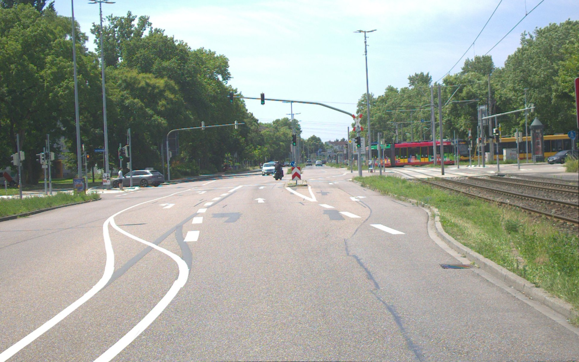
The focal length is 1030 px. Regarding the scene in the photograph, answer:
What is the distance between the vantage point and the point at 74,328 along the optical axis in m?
9.63

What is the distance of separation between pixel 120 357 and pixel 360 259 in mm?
8168

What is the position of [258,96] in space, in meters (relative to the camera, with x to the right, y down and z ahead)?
(-2.16, -5.89, 76.08)

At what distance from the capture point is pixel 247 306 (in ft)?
36.4

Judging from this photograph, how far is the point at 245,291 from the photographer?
12374mm

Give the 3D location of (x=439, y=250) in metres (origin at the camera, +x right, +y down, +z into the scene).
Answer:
(2.49, 1.19, 16.92)

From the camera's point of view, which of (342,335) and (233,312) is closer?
(342,335)

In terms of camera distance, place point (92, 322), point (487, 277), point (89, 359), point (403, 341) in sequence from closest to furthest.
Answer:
point (89, 359)
point (403, 341)
point (92, 322)
point (487, 277)

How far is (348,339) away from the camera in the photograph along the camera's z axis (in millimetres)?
8770

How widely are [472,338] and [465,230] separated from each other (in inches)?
451

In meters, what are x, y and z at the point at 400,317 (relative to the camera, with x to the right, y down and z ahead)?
(1.10, 1.35, 10.08)

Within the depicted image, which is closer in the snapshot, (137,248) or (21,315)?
(21,315)

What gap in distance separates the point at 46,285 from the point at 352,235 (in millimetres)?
8334

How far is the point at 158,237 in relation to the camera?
21.6 meters

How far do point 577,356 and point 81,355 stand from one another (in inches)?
154

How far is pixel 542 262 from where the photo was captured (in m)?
13.3

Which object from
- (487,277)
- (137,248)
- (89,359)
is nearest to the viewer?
(89,359)

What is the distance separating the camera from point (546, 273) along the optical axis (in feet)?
40.1

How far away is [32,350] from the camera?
27.8ft

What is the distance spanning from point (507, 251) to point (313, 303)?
518cm

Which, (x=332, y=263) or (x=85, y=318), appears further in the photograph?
(x=332, y=263)

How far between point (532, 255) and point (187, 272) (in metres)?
4.75

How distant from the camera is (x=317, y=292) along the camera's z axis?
12.3 m
